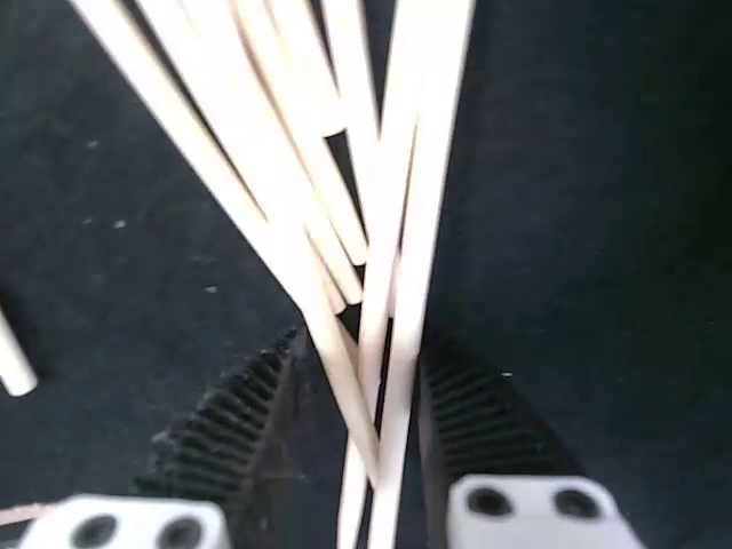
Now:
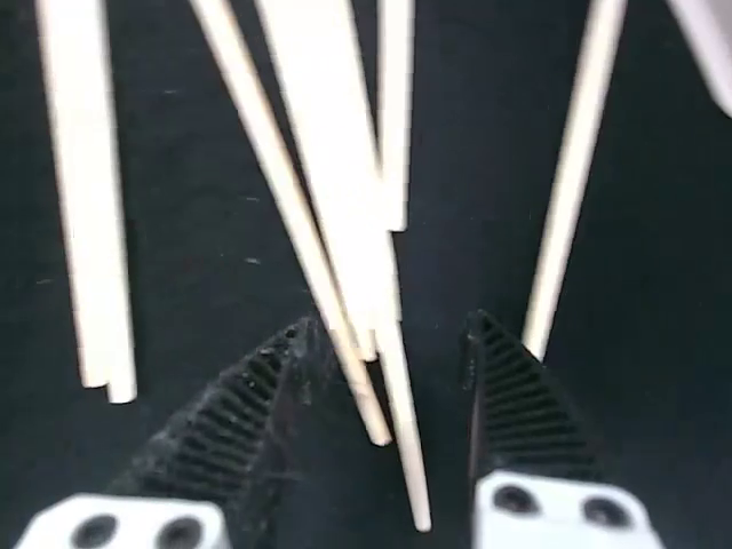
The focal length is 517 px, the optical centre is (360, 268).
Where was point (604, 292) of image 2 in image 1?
[648, 218]
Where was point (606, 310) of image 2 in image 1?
[651, 244]
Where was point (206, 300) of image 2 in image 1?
[82, 275]
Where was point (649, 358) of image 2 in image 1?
[723, 305]
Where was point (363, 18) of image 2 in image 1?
out of view
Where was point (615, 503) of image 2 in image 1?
on the gripper
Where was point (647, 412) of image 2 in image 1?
[716, 373]
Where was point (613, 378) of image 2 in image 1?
[661, 333]
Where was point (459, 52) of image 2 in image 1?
out of view
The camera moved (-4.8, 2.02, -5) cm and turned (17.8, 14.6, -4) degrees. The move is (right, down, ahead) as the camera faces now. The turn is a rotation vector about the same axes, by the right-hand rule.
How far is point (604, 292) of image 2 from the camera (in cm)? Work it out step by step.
Same point in image 1: (648, 218)
Lens distortion: small
Without the rotation = (648, 218) rotated by (-17.8, -14.6, 4) degrees = (495, 393)
Shift in x = 495 - 604 = -109 px
Pixels from centre = 495 - 360 = 135 px
Depth = (focal length · move right - pixels from centre · move ahead) / shift = (517 · (-4.8) - 135 · (-5)) / (-109) = (-2481.6 - (-675)) / (-109) = -1806.6 / (-109) = 16.6 cm
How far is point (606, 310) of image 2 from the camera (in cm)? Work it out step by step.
Same point in image 1: (651, 244)
Lens distortion: small
Without the rotation = (651, 244) rotated by (-17.8, -14.6, 4) degrees = (499, 418)
Shift in y = 418 - 310 = 108 px
Pixels from centre = 418 - 268 = 150 px
Depth = (focal length · move down - pixels from centre · move ahead) / shift = (517 · 2.02 - 150 · (-5)) / 108 = (1044.34 - (-750)) / 108 = 1794.34 / 108 = 16.6 cm
